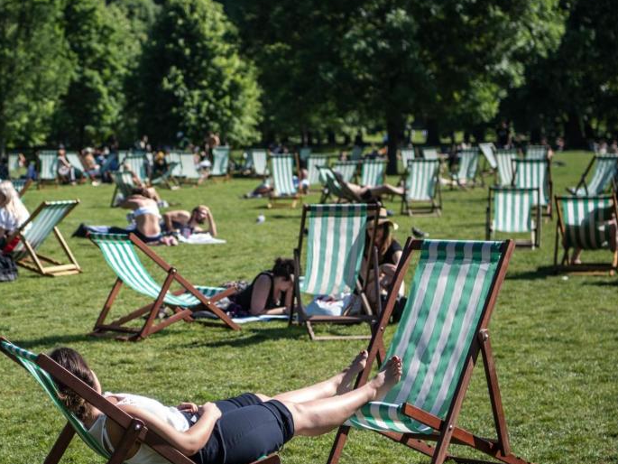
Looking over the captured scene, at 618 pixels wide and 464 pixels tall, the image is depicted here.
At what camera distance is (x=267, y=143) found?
62.8 metres

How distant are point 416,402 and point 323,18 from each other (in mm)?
32161

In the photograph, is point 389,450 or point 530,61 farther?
point 530,61

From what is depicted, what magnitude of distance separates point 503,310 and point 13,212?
244 inches

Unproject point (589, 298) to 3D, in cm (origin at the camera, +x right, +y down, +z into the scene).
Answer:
(278, 66, 1060)

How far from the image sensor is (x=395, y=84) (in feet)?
114

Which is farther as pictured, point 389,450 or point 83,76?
point 83,76

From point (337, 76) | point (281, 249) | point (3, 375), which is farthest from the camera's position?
point (337, 76)

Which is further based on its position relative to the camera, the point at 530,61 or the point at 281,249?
the point at 530,61

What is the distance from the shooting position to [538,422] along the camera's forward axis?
20.5 ft

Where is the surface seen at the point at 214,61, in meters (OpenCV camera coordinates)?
(-4.38, -7.88, 47.60)

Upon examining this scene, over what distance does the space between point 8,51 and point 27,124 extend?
163 inches

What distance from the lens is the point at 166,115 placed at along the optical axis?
4724cm

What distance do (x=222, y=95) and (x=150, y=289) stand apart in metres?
39.9

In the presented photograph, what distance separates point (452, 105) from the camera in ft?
120

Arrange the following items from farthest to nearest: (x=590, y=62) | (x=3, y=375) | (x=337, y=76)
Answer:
(x=590, y=62), (x=337, y=76), (x=3, y=375)

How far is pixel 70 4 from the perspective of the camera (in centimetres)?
5635

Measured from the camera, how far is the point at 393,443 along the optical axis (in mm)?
5946

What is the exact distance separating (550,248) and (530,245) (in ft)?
0.87

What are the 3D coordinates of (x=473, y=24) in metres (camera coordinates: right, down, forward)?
(5.52, -7.01, 35.62)

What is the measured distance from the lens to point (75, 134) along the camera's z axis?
57830 mm

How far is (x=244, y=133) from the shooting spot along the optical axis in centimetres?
4920

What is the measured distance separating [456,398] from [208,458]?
1.24m
